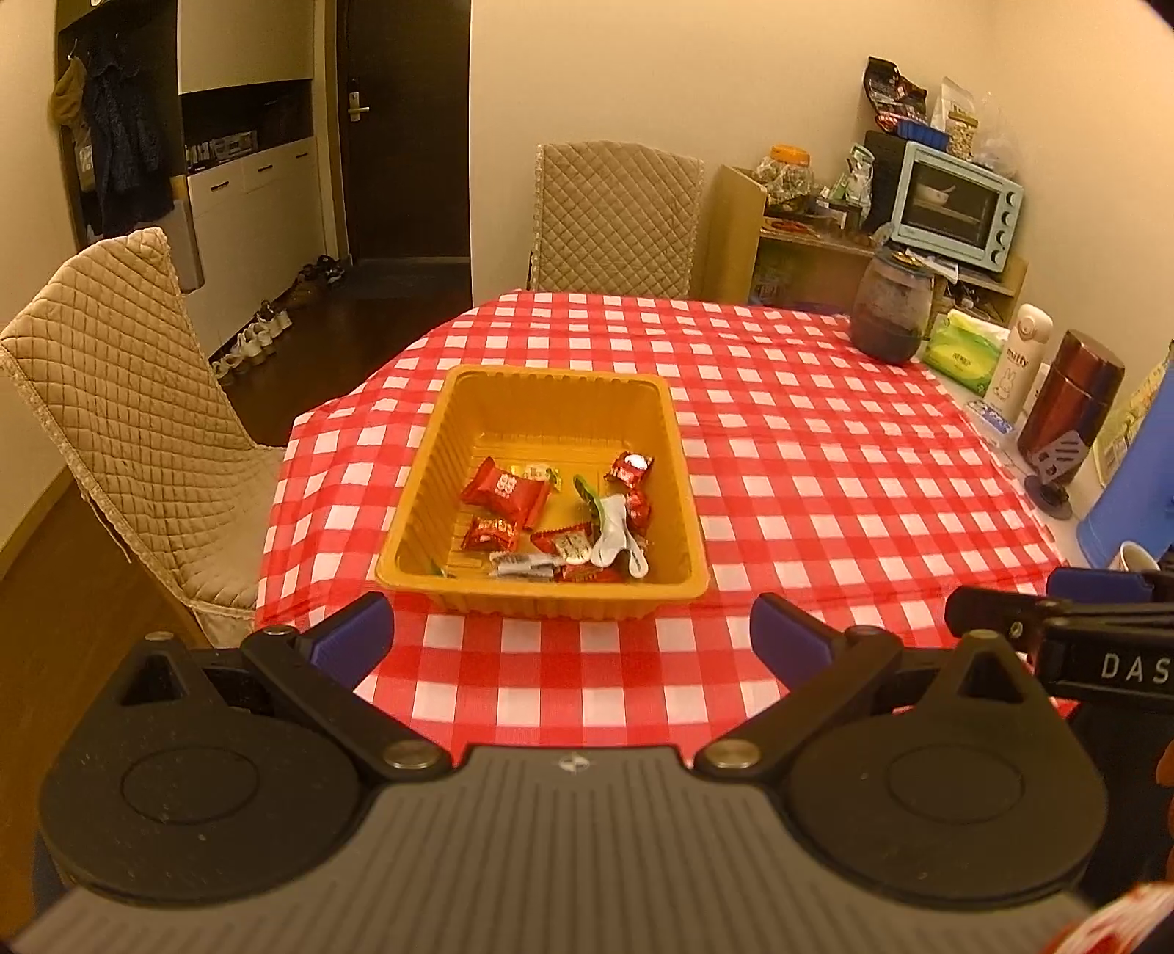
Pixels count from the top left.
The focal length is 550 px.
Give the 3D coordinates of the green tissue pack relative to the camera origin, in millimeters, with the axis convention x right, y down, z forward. (650, -194, 722)
